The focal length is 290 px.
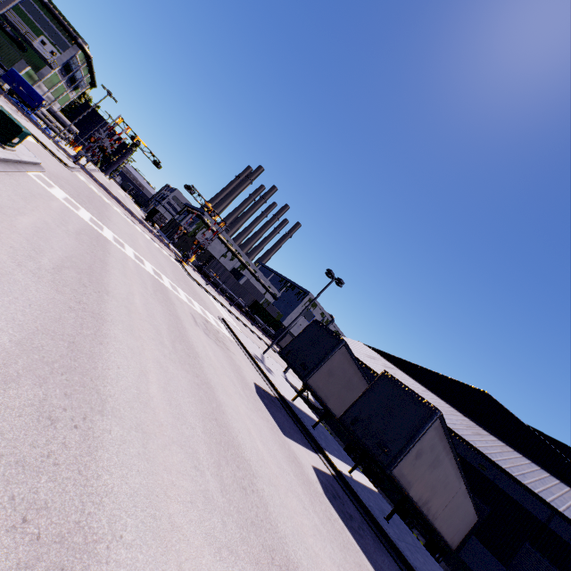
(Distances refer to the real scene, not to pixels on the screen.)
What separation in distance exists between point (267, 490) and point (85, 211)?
54.8ft

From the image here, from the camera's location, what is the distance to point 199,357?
34.1 feet

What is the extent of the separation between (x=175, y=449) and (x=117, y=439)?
46.0 inches

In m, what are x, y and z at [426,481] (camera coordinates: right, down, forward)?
(5.69, 7.93, 11.56)

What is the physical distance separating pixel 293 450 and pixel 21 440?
906 cm

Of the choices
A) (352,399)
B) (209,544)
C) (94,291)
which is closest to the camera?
(209,544)

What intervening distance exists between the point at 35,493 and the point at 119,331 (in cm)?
461

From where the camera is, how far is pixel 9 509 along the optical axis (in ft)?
7.87

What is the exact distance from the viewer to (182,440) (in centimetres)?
524

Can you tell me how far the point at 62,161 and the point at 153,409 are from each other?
2991 cm

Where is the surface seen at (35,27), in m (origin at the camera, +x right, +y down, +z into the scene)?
(-39.83, -41.11, 45.44)

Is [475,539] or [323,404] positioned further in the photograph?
[475,539]

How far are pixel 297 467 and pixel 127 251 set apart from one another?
1403cm

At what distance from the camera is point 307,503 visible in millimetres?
7375

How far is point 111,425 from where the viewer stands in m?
4.12

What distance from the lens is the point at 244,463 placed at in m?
6.41

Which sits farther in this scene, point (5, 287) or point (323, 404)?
point (323, 404)

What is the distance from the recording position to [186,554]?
11.1 ft

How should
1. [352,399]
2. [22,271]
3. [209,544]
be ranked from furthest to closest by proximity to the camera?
[352,399], [22,271], [209,544]

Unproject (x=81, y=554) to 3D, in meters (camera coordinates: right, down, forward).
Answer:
(-1.82, 2.40, 2.55)

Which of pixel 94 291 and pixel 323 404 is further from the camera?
pixel 323 404

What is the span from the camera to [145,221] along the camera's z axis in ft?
198

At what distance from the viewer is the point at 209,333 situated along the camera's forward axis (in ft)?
51.2
